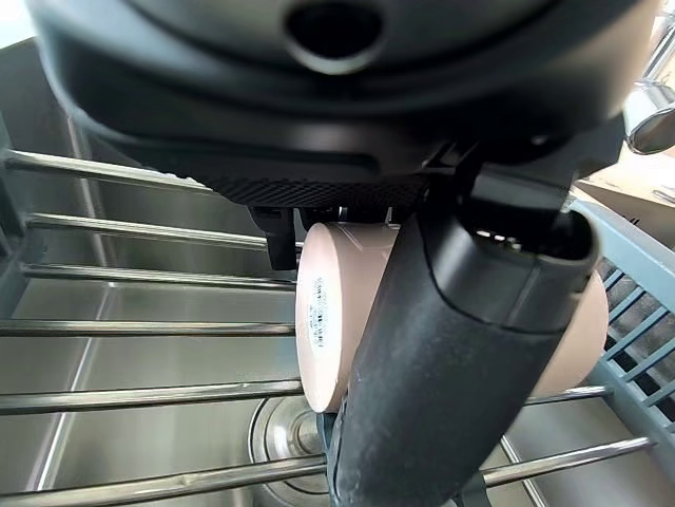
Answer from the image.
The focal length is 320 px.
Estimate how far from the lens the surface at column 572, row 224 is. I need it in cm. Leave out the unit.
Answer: 6.5
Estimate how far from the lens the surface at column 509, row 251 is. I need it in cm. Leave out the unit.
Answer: 5.9
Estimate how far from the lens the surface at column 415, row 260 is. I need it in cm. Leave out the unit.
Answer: 7.3
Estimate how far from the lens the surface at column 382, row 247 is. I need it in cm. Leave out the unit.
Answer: 10.0
